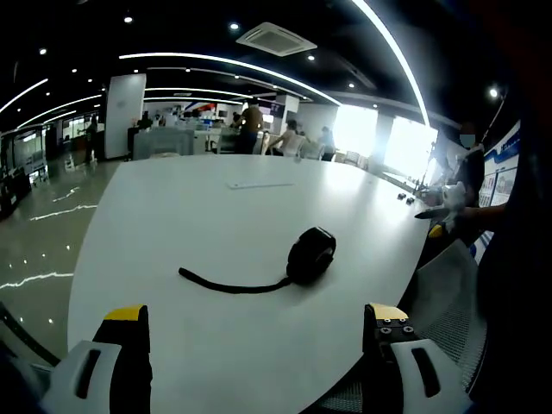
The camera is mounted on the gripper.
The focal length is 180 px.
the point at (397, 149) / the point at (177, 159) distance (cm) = 522.4
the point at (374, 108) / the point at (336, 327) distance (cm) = 626.4
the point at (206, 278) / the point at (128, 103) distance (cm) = 572.6
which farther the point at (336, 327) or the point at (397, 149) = point at (397, 149)
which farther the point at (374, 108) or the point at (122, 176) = point at (374, 108)
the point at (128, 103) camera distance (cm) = 319.9
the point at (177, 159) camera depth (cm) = 91.3
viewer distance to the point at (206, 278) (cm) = 26.9
